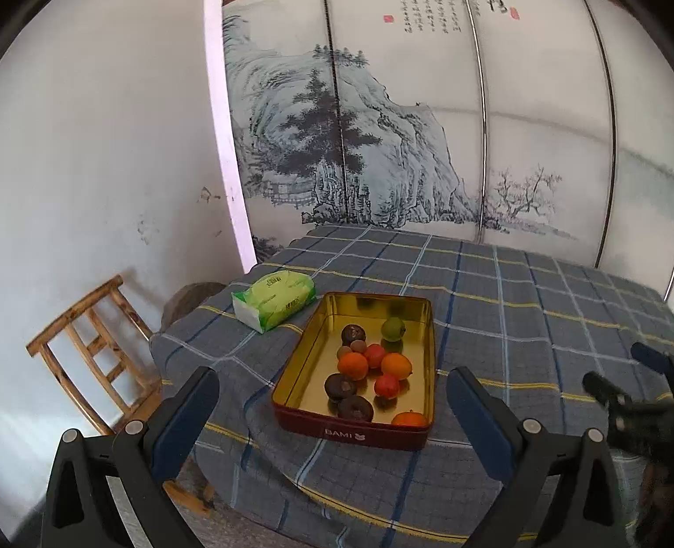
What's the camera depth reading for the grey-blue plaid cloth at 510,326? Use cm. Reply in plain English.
Measured from the camera, the grey-blue plaid cloth at 510,326 is 40.0cm away.
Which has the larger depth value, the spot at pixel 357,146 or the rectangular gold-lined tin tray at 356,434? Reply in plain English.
Of the pair the spot at pixel 357,146 and the rectangular gold-lined tin tray at 356,434, the one farther out is the spot at pixel 357,146.
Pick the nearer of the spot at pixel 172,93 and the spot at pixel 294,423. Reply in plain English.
Looking at the spot at pixel 172,93 and the spot at pixel 294,423, the camera sits closer to the spot at pixel 294,423.
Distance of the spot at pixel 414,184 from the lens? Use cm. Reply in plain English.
The spot at pixel 414,184 has a depth from the camera of 87.0cm.
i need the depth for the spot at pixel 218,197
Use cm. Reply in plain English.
From the viewpoint of this photo, the spot at pixel 218,197 is 112.2cm away.
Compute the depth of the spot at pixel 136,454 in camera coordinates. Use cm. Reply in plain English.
The distance between the lens and the spot at pixel 136,454 is 4.5cm.
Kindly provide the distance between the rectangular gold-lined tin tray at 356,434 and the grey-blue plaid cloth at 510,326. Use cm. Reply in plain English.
The direct distance between the rectangular gold-lined tin tray at 356,434 and the grey-blue plaid cloth at 510,326 works out to 33.7cm.
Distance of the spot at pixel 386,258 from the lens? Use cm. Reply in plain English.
The spot at pixel 386,258 appears at a camera distance of 67.5cm.
